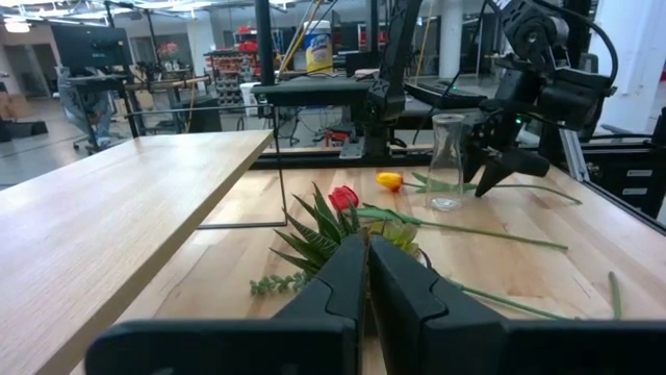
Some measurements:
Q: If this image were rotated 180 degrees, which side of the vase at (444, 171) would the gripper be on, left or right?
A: Right.
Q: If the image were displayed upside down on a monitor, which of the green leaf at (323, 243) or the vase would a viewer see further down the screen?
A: The vase.
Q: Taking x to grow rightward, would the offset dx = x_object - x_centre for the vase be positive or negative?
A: Positive.
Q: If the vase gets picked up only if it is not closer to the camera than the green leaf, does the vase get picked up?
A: Yes.
